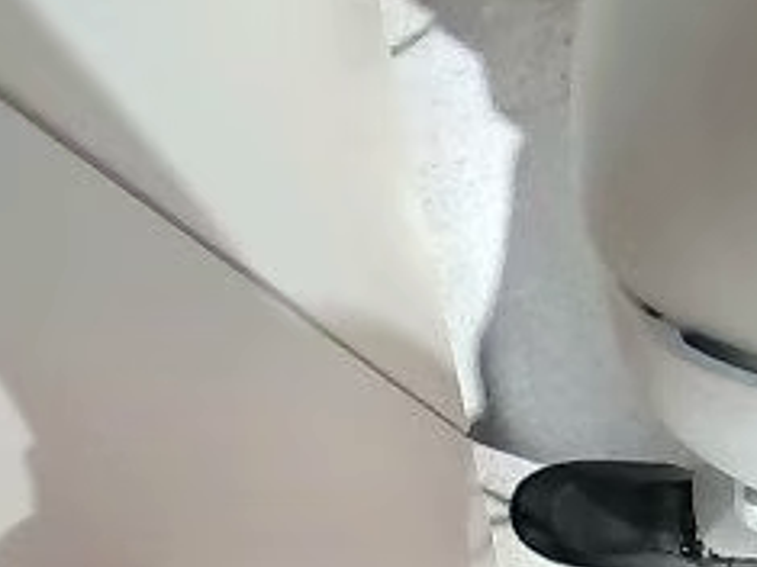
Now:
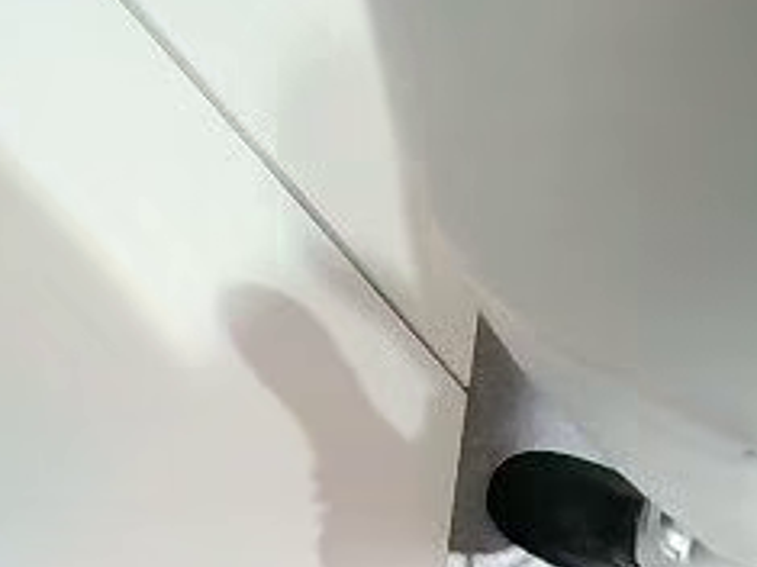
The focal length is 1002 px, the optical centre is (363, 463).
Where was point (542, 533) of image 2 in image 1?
[581, 539]
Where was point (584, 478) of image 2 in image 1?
[613, 479]
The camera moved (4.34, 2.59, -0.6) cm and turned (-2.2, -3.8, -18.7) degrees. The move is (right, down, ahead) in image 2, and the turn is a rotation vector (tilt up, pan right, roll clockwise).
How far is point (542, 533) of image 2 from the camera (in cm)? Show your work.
Match in image 1: (581, 539)
Lens distortion: small
Without the rotation = (581, 539) rotated by (2.2, 3.8, 18.7) degrees = (619, 579)
Disparity in x = 619 - 542 = 77 px
Pixels from centre = 619 - 363 = 256 px
Depth = (focal length · move right - pixels from centre · move ahead) / disparity = (1002 · 4.34 - 256 · (-0.6)) / 77 = (4348.68 - (-153.6)) / 77 = 4502.28 / 77 = 58.5 cm
